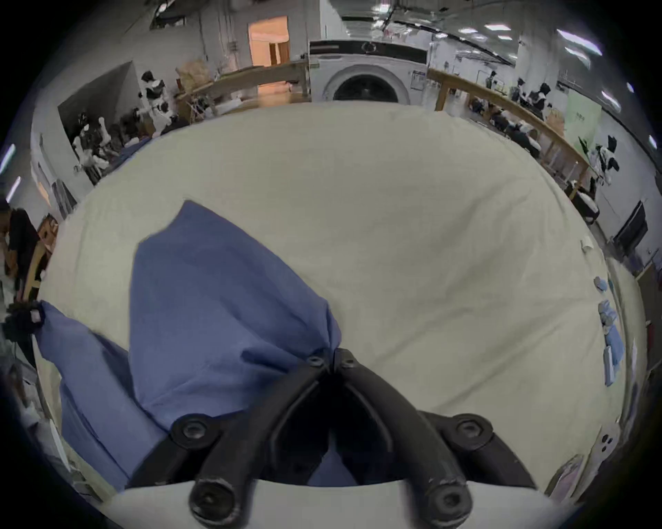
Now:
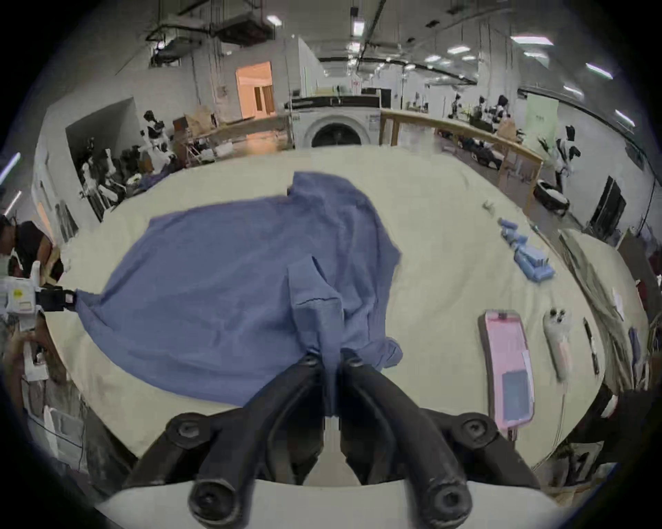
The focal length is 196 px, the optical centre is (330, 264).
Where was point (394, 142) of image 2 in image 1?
[440, 107]
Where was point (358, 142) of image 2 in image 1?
[395, 101]
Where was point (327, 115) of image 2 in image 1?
[356, 65]
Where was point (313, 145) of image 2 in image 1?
[336, 99]
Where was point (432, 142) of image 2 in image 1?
[463, 115]
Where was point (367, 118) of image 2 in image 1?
[408, 74]
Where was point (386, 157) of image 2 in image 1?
[453, 128]
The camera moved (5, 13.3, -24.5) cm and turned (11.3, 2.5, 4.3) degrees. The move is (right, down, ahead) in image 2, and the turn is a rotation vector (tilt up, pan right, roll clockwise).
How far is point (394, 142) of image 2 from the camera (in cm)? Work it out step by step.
Match in image 1: (440, 107)
Lens distortion: too large to triangulate
Depth by eye: about 115.1 cm
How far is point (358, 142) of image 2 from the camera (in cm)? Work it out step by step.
Match in image 1: (395, 101)
Lens distortion: too large to triangulate
Depth by eye: about 117.4 cm
